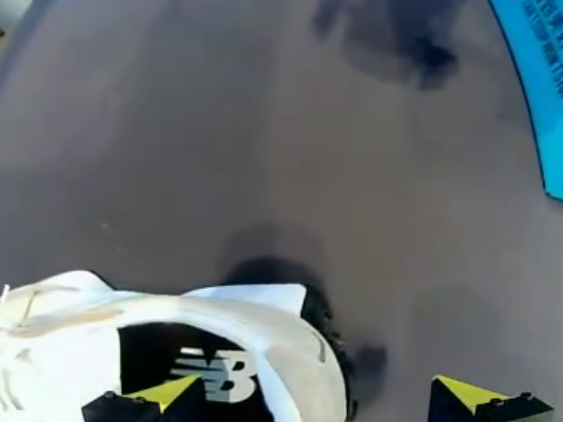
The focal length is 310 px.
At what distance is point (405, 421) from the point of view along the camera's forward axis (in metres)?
0.17

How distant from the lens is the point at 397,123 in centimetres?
21.9

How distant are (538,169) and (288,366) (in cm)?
28.1

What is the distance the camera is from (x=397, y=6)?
0.25 m

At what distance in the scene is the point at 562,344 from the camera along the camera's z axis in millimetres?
180

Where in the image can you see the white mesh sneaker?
(20, 364)

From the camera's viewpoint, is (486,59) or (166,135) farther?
(486,59)

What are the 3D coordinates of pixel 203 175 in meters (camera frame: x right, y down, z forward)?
(-0.053, -0.025, 0.209)

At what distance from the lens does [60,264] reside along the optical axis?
0.20 metres

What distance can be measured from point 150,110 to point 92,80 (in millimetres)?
85

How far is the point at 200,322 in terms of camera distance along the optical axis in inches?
4.24

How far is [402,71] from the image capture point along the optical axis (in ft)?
0.76

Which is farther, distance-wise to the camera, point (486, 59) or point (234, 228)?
point (486, 59)

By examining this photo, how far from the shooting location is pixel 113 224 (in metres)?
0.20

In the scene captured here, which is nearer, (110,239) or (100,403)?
(100,403)

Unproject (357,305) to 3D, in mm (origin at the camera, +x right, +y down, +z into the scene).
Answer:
(49, 61, 190)

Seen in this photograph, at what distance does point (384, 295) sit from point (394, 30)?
236mm

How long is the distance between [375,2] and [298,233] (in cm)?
24.5
